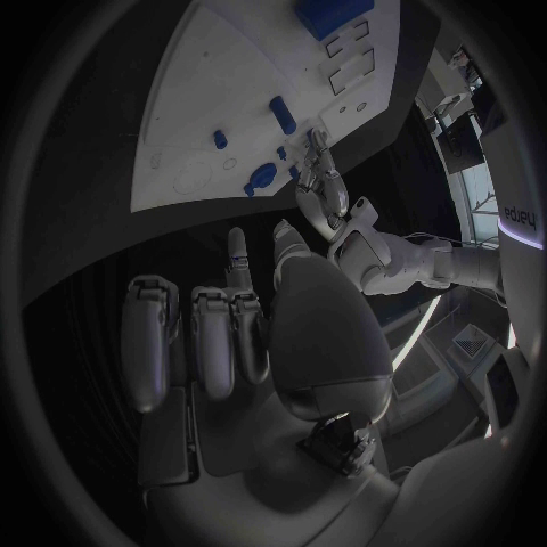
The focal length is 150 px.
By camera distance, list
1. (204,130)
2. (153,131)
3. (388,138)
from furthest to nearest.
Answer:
(388,138), (204,130), (153,131)

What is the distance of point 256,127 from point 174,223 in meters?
0.233

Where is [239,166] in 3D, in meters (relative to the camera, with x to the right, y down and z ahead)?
(-0.053, -0.149, 0.240)

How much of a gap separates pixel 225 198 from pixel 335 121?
0.875 ft

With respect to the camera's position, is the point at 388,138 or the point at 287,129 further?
the point at 388,138

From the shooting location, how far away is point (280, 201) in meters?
0.574

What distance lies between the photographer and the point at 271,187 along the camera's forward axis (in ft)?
1.315

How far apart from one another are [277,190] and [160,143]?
384 mm

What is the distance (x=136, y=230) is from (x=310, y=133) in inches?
13.42

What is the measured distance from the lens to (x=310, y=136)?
223 mm

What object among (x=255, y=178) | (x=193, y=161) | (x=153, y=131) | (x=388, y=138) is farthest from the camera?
(x=388, y=138)

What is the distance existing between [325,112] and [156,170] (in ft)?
0.855

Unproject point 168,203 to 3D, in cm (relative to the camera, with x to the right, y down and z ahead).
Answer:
(-16.7, -9.2, 20.7)

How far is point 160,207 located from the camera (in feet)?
0.689

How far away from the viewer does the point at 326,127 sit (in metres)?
0.227

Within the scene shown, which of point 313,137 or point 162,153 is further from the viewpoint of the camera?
point 313,137

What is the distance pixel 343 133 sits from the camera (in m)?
0.279

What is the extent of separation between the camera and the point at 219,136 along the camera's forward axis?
5.32 inches

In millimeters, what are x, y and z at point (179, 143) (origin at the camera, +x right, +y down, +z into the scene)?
(-93, -107, 118)

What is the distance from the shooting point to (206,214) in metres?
0.340

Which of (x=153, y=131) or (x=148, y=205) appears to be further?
(x=148, y=205)

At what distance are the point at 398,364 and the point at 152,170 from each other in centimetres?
174.2

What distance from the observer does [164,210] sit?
22.3 centimetres
